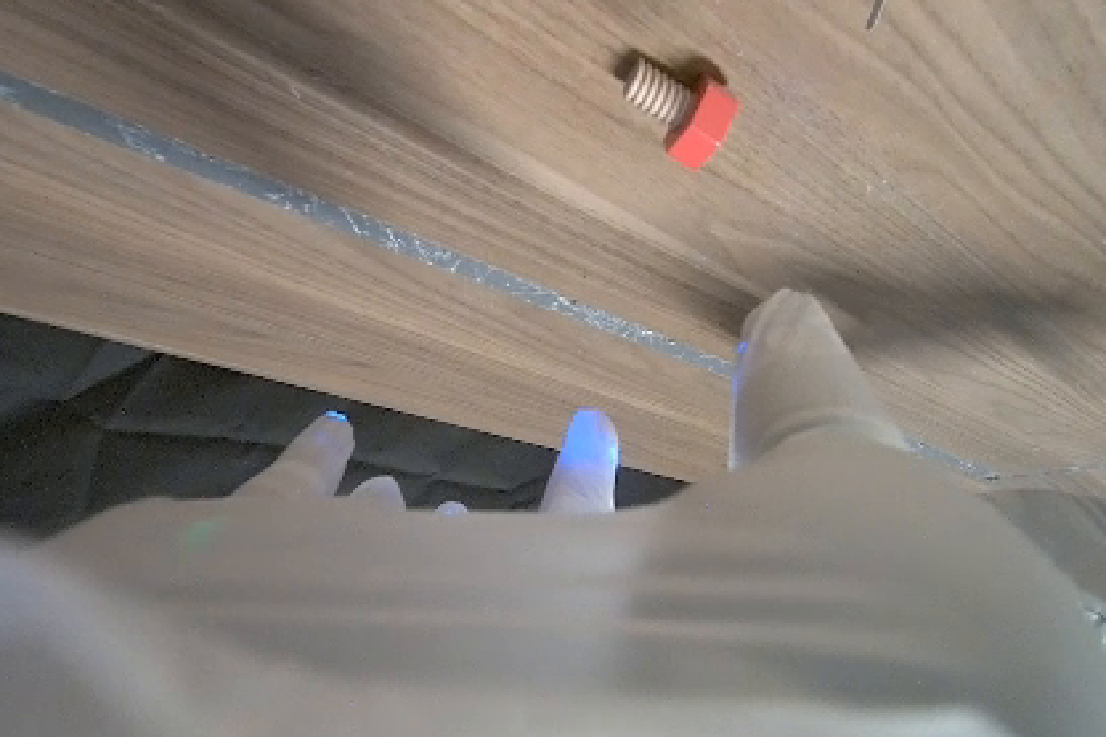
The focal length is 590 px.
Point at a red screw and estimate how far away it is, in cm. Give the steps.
Position in the image: (698, 110)
Edge pixels: (626, 85), (726, 135)
Size in pixels = √((726 - 626)² + (135 - 85)²) = 112 px
Physical size ≈ 3.5 cm
Distance = focal length × physical size / size in pixels = 590 × 3.5 / 112 = 18.4 cm
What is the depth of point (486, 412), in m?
0.553
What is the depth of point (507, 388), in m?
0.492
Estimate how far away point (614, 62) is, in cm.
18.9
